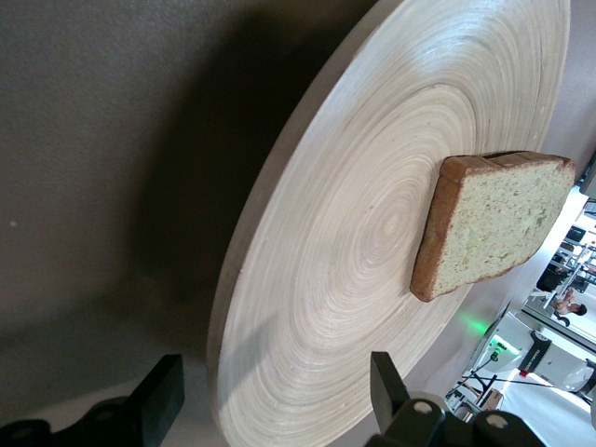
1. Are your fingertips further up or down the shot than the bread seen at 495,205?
In the shot, the fingertips appear further down.
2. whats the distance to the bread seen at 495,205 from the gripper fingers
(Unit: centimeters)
20.0cm in a straight line.
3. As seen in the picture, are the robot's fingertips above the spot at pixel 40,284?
No.
